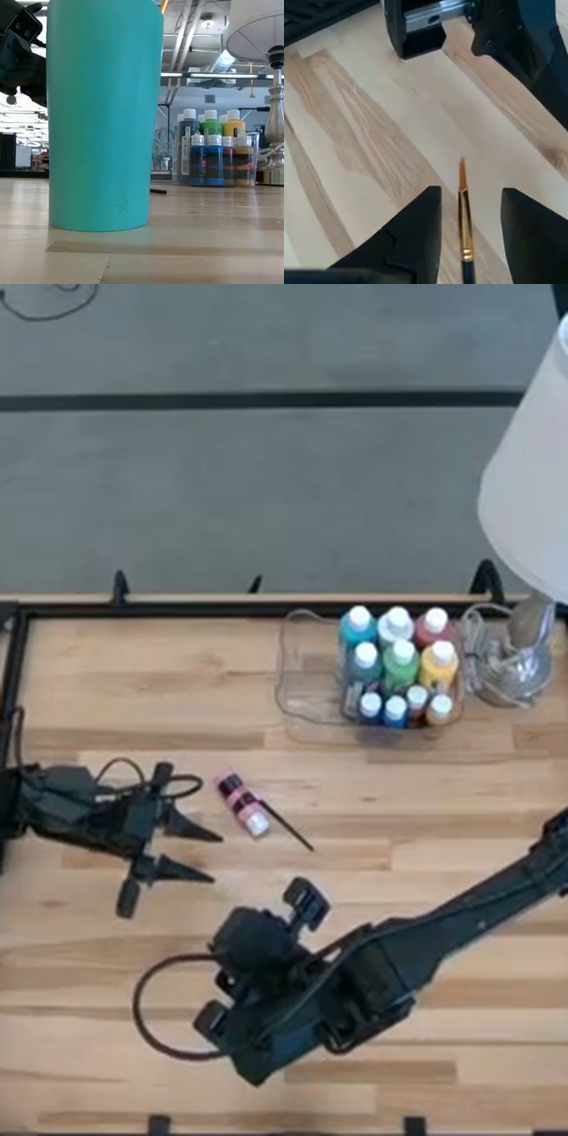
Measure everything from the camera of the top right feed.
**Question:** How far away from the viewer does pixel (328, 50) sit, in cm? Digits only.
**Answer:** 39.8

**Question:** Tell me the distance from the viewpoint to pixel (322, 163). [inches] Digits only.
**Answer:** 12.7

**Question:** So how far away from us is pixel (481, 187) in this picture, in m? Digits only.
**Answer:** 0.294

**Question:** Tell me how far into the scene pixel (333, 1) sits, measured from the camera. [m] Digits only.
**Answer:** 0.404

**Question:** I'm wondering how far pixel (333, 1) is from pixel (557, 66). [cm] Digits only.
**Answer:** 32.2

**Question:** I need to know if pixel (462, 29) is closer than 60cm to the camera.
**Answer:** Yep.

